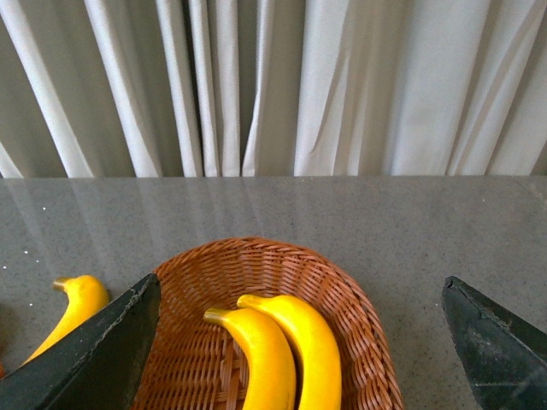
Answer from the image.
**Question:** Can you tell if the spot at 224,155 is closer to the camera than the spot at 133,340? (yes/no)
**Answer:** No.

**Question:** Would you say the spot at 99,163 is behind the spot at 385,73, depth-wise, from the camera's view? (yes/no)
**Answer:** Yes.

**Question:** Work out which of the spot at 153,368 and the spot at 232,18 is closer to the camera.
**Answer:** The spot at 153,368.

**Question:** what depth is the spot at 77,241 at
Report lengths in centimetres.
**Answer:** About 50.3 cm.

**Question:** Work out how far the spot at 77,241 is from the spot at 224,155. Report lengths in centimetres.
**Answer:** About 28.6 cm.

